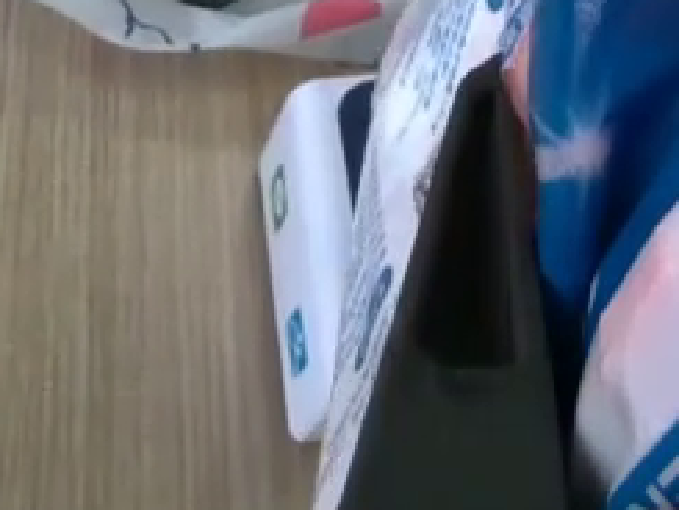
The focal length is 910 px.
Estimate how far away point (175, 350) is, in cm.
26.2
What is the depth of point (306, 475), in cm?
25.6
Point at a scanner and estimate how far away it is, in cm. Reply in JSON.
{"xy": [314, 292], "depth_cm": 23.5}
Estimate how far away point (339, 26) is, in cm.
29.3
